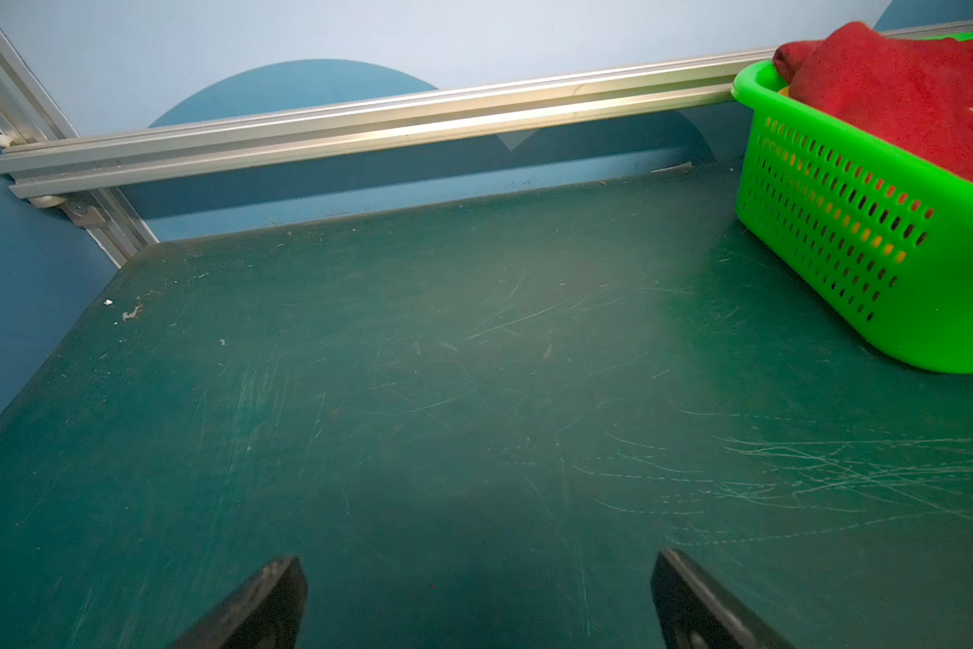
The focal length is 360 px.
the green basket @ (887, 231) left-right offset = 0.205 metres to the right
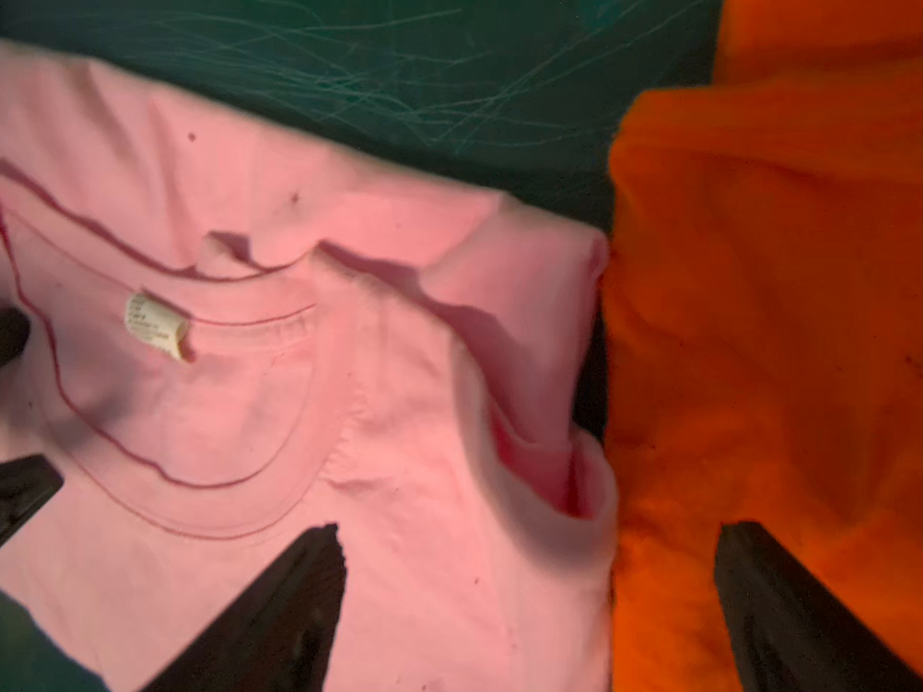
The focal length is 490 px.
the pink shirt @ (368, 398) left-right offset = 0.048 metres to the left
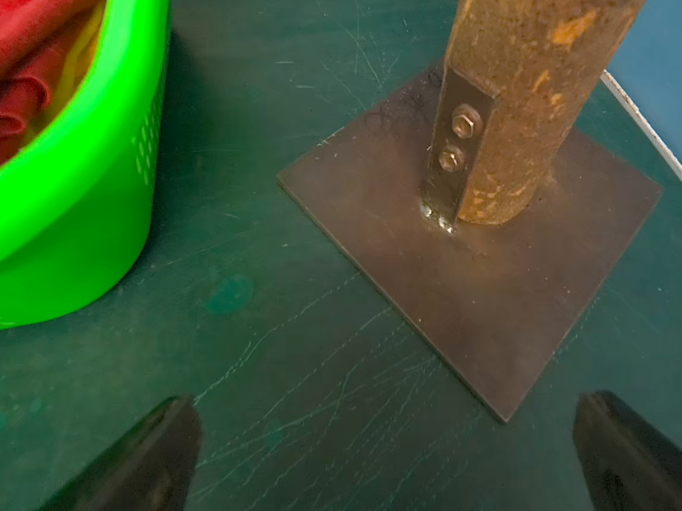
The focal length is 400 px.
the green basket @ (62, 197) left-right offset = 0.079 metres to the left
